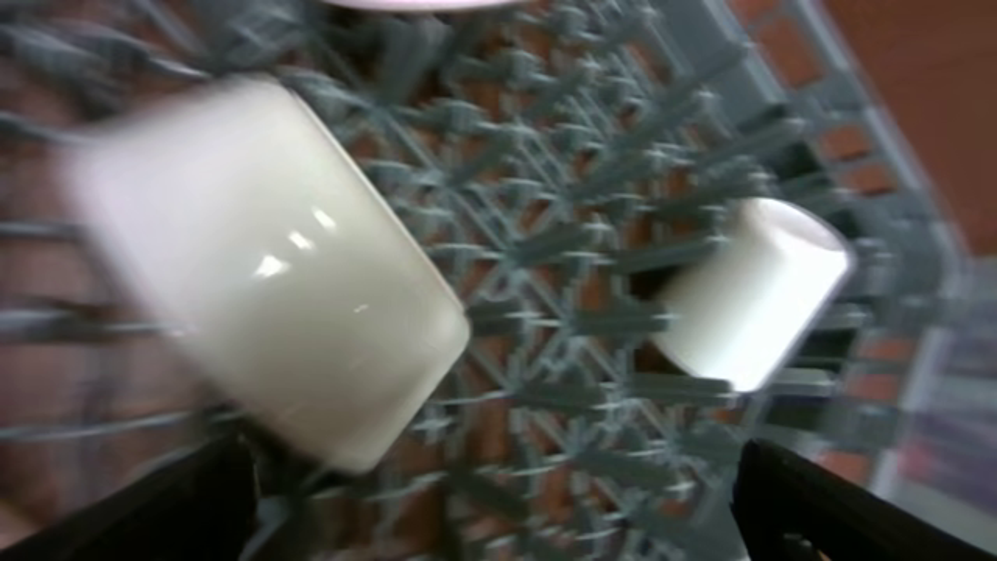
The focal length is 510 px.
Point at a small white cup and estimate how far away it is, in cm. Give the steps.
Position in the image: (750, 296)
Edges: (684, 370), (816, 218)
Span in the image = sqrt((816 - 684)^2 + (370 - 218)^2) = 201 px
Actual span ≈ 10.0 cm
Depth = focal length * actual span / span in the image = 510 * 10.0 / 201 = 25.4 cm
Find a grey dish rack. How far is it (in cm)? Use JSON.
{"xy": [563, 127], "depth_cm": 30.0}
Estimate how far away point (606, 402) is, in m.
0.201
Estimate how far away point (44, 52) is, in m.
0.201
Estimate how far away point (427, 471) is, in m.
0.254
